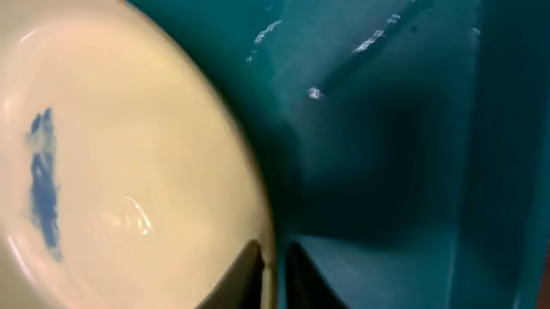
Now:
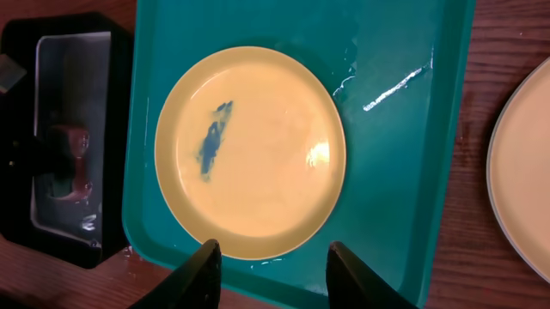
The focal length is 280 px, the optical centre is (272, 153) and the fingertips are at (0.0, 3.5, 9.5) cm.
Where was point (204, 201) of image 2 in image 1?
[67, 292]
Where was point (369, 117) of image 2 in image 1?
[326, 114]
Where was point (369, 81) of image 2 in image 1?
[313, 26]
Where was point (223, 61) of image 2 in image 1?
out of view
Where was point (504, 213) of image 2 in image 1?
out of view
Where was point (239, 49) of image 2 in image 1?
out of view
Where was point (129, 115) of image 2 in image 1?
out of view
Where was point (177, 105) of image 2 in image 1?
out of view
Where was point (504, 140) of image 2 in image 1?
out of view
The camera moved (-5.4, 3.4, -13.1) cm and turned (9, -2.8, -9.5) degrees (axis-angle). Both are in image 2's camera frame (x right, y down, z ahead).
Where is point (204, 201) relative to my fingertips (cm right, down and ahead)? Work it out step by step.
Same point in image 1: (67, 292)
Lens distortion: small
Without the rotation = (67, 292) rotated by (-9, 2.8, 9.5) degrees = (47, 307)
Disparity in x = 47 - 204 = -157 px
Pixels from centre = 47 - 272 = -225 px
Depth = (focal length * move right - pixels from centre * move ahead) / disparity = (280 * (-5.4) - (-225) * (-13.1)) / (-157) = (-1512 - 2947.5) / (-157) = -4459.5 / (-157) = 28.4 cm
Right of the camera = (x - centre x) * depth / focal length = (204 - 272) * 28.4 / 280 = -6.9 cm
Down from the camera = (y - centre y) * depth / focal length = (201 - 153) * 28.4 / 280 = 4.9 cm
From the fingertips = (right, down, depth) - fingertips = (-6.9, 4.9, 28.4) - (0.0, 3.5, 9.5) = (-6.9, 1.4, 18.9) cm
Is that point where the fingertips would close? no
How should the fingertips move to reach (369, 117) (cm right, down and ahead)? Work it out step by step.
Same point in image 1: (326, 114)
Lens distortion: small
Without the rotation = (326, 114) rotated by (-9, 2.8, 9.5) degrees = (342, 168)
Disparity in y = 168 - 117 = 51 px
Pixels from centre = 168 - 153 = 15 px
Depth = (focal length * move down - pixels from centre * move ahead) / disparity = (280 * 3.4 - 15 * (-13.1)) / 51 = (952 - (-196.5)) / 51 = 1148.5 / 51 = 22.5 cm
Right of the camera = (x - centre x) * depth / focal length = (369 - 272) * 22.5 / 280 = 7.8 cm
Down from the camera = (y - centre y) * depth / focal length = (117 - 153) * 22.5 / 280 = -2.9 cm
From the fingertips = (right, down, depth) - fingertips = (7.8, -2.9, 22.5) - (0.0, 3.5, 9.5) = (7.8, -6.4, 13.0) cm
Is that point where the fingertips would close? no
